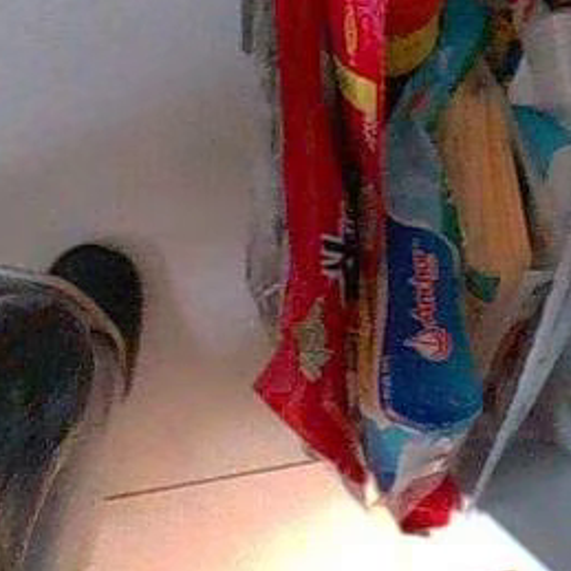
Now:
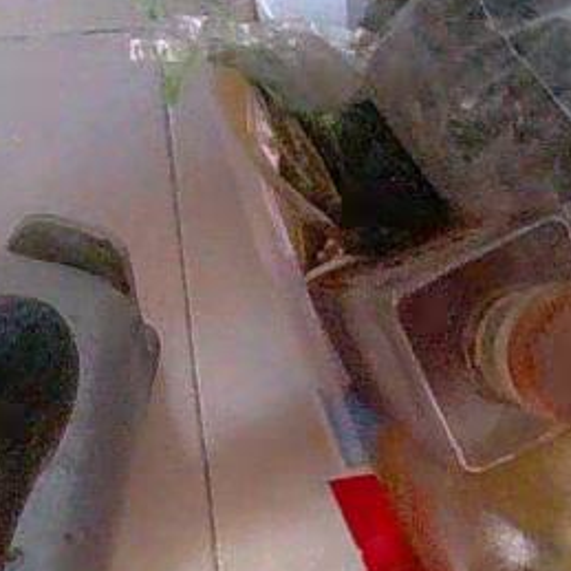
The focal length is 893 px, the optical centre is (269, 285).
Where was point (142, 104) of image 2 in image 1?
out of view
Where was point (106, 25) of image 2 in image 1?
out of view
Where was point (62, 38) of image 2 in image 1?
out of view
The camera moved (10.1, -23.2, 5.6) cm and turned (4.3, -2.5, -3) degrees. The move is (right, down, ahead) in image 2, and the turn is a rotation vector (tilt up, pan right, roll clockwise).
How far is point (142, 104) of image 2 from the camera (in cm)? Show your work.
Same point in image 1: out of view, so can't triangulate
Depth by eye ≈ 57.7 cm
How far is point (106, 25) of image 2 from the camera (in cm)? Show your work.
Same point in image 1: out of view, so can't triangulate
Depth by eye ≈ 57.6 cm
